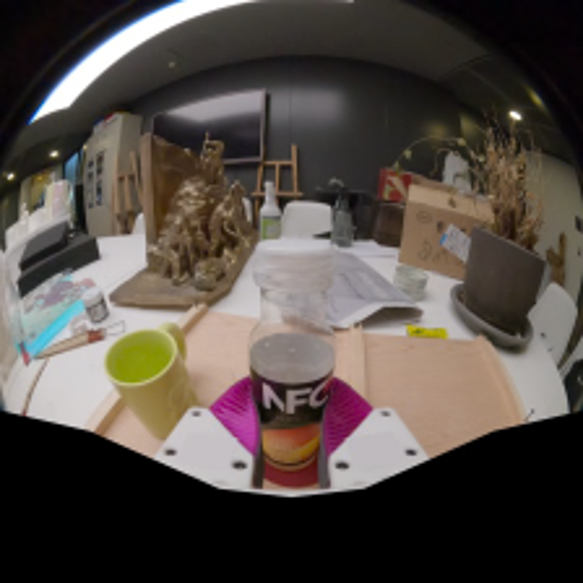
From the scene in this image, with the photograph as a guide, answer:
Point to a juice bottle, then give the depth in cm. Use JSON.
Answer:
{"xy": [292, 404], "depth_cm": 10.4}

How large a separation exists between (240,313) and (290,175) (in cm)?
208.2

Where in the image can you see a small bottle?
(97, 308)

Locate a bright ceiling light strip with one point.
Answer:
(118, 40)

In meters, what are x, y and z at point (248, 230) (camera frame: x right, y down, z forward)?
(-0.161, -0.217, 0.797)

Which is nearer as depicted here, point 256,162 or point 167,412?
point 167,412

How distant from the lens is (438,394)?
232 mm

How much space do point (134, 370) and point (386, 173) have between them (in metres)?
2.10

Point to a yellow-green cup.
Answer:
(147, 381)

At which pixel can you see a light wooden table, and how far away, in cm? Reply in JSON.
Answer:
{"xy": [443, 386], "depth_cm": 24.2}

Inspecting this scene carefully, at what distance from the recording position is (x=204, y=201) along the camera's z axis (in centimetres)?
51.0

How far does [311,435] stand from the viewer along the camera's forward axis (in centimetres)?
11.8

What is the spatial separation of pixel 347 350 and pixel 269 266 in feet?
0.88

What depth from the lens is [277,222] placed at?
67.7 cm

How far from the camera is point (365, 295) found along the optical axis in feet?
1.48

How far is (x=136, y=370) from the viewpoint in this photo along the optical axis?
0.19m

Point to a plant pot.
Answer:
(501, 279)

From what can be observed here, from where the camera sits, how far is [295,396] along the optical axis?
0.335 ft

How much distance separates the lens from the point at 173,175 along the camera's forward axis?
50.2 centimetres

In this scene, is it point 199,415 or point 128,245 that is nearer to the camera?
point 199,415

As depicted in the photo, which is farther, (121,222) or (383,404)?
(121,222)

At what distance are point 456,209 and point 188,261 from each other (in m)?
0.76

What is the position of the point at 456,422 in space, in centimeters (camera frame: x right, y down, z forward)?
(20.2, 16.4, 18.3)
